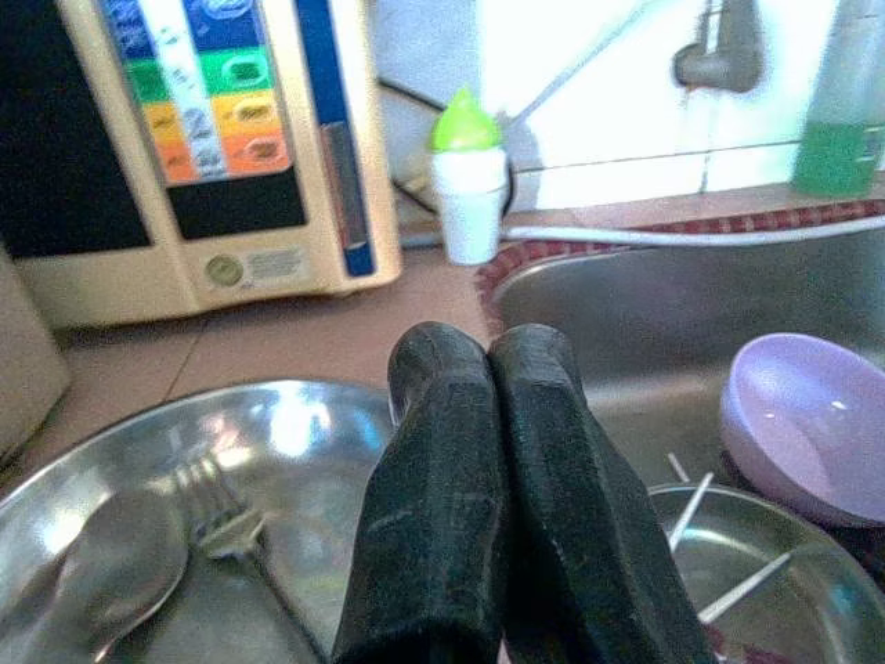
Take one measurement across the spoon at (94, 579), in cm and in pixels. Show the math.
True size: about 3.5 cm
Edge pixels: (64, 560), (150, 615)
Size in the image = sqrt((150 - 64)^2 + (615 - 560)^2) = 102 px
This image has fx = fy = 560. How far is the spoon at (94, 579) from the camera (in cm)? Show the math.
Distance = focal length * true size / size in the image = 560 * 3.5 / 102 = 19.2 cm
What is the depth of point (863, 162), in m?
0.463
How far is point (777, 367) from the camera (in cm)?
41.2
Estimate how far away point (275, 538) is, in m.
0.211
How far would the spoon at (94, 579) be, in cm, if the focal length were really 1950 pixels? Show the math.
Distance = focal length * true size / size in the image = 1950 * 3.5 / 102 = 66.9 cm
